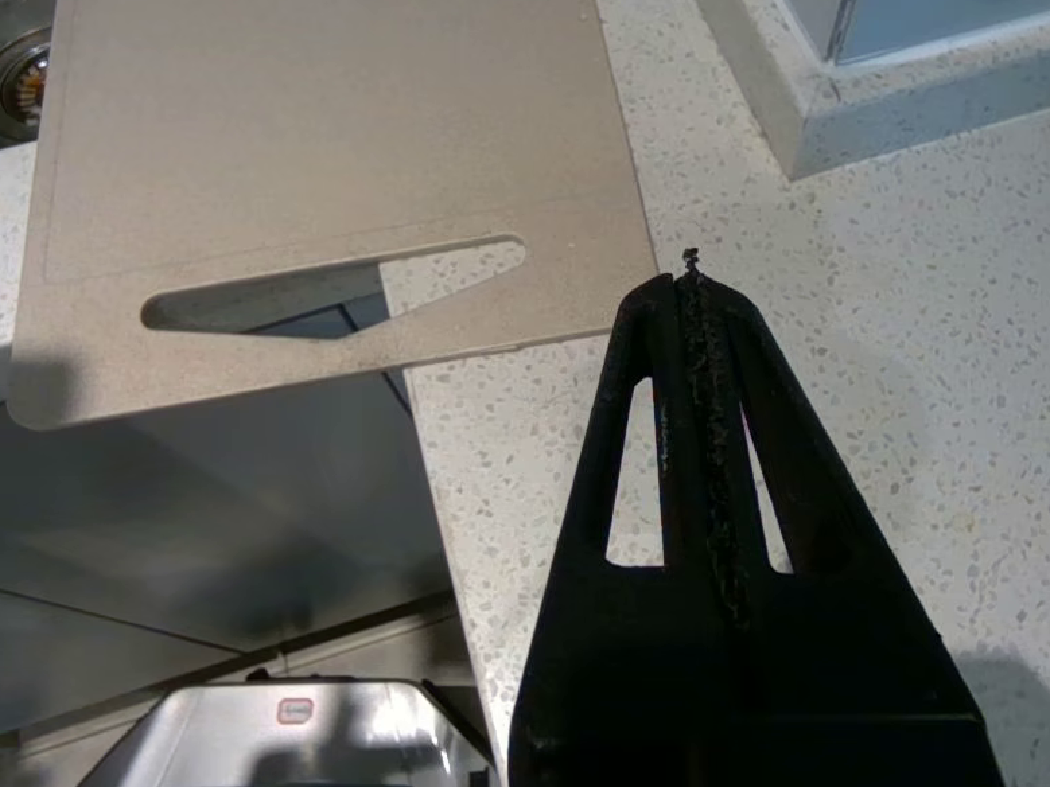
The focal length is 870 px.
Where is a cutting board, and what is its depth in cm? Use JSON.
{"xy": [333, 94], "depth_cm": 37.3}
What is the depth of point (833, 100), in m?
0.313
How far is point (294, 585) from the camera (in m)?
0.778
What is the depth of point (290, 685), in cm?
85.3
